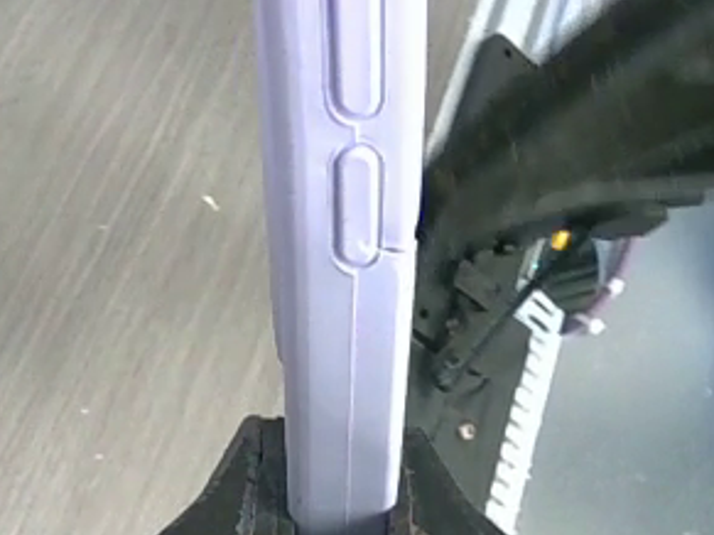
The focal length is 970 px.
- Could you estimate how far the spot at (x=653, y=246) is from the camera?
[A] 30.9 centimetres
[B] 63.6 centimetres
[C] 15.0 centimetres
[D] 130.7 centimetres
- [B] 63.6 centimetres
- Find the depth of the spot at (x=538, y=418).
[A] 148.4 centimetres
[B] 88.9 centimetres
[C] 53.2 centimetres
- [C] 53.2 centimetres
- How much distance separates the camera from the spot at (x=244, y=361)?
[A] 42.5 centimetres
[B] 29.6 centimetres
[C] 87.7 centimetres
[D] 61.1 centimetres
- [A] 42.5 centimetres
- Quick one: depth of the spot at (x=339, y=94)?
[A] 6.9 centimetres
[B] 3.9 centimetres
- [A] 6.9 centimetres
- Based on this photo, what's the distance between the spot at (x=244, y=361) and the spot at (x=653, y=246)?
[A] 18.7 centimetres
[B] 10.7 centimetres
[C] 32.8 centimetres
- [C] 32.8 centimetres
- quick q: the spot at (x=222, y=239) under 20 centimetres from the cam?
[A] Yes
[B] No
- [B] No
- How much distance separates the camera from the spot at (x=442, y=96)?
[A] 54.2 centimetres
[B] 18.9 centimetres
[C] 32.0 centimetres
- [A] 54.2 centimetres
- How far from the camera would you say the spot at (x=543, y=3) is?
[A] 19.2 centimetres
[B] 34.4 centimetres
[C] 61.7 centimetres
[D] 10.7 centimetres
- [C] 61.7 centimetres
